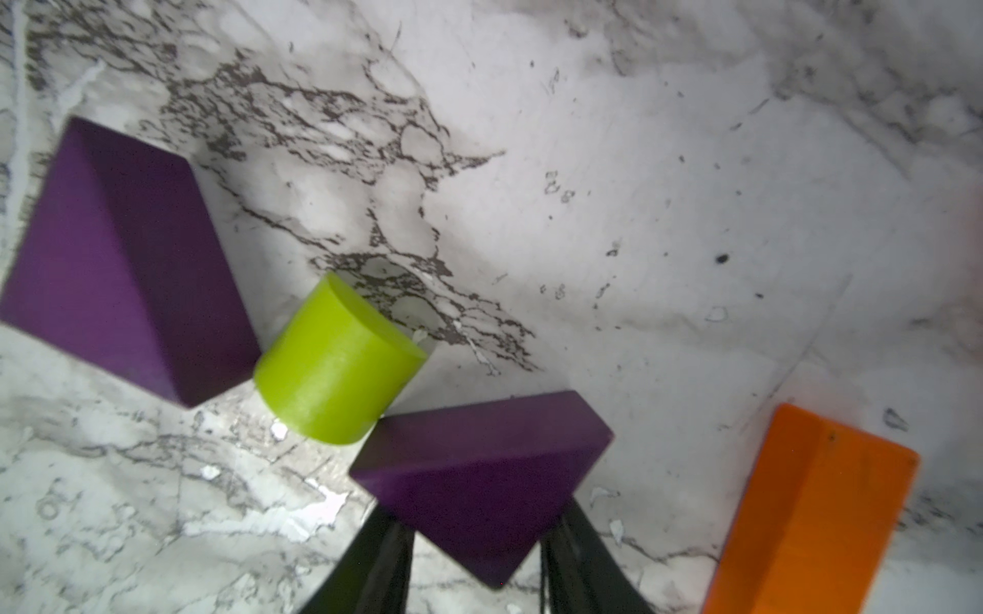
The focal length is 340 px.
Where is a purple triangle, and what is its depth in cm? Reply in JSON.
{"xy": [476, 474], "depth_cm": 7.0}
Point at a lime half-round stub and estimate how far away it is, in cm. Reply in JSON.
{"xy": [339, 363], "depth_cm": 8.2}
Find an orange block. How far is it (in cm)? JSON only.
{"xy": [831, 478], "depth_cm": 9.0}
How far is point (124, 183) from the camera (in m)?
0.07
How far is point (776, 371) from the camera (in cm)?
10.2
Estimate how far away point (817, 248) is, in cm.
10.0
